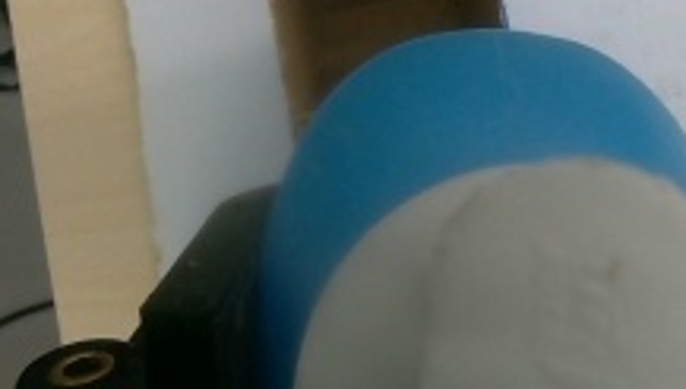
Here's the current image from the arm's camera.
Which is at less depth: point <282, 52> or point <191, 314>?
point <191, 314>
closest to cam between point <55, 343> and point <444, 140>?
point <444, 140>
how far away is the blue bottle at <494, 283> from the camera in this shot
0.056 m
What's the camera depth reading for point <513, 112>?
0.073 m
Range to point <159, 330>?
0.074 m
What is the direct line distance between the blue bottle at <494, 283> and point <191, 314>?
0.033 m
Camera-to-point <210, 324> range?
0.073 m
